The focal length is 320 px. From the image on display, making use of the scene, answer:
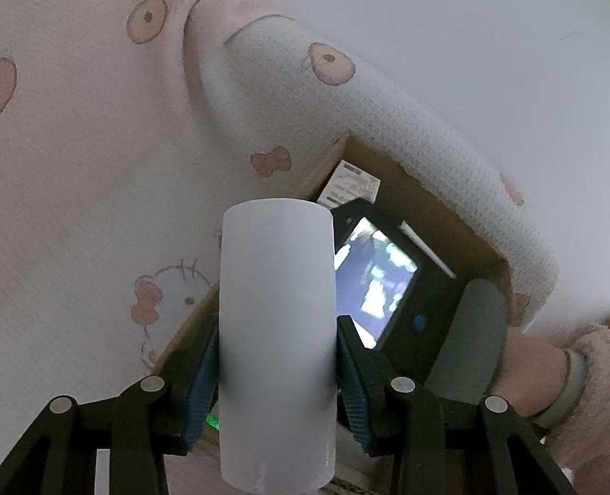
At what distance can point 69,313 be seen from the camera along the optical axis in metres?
0.265

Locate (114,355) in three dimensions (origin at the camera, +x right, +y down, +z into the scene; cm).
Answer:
(-19.0, 11.1, 27.0)

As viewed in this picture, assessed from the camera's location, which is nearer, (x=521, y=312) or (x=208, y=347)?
(x=208, y=347)

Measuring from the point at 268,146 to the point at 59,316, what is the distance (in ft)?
1.034

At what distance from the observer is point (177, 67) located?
0.333 m

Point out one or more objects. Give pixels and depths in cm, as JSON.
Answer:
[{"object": "white roll", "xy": [277, 344], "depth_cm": 9.8}, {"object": "white printed label", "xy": [351, 186], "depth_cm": 30.0}, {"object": "pink bedding", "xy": [27, 104], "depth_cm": 20.4}, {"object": "white waffle blanket", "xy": [420, 123], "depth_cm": 31.9}]

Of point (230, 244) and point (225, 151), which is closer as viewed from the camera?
point (230, 244)

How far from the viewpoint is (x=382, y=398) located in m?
0.079

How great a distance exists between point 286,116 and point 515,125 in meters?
0.318

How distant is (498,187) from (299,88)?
259 mm

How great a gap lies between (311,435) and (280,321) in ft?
0.135

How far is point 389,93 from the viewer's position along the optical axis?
31.9 cm

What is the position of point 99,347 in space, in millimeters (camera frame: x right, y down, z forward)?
(-206, 103, 266)

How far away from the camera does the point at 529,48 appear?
30.0 cm

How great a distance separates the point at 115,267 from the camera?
31.5 cm

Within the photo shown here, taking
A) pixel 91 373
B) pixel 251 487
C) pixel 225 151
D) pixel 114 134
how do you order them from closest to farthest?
pixel 251 487, pixel 91 373, pixel 114 134, pixel 225 151

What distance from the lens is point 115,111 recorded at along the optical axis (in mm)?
310

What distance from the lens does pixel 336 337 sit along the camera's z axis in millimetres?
111
